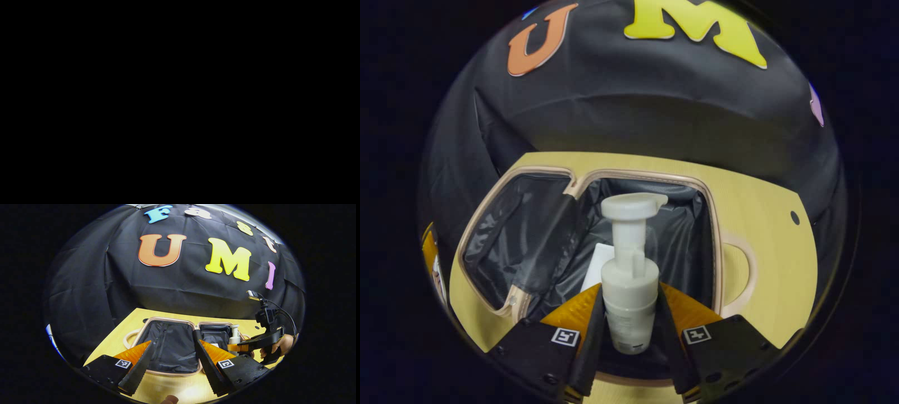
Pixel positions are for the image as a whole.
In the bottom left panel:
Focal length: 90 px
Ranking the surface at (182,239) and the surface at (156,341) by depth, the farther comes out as the surface at (182,239).
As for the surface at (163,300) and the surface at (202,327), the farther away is the surface at (163,300).
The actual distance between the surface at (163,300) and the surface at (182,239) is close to 44.3 centimeters.
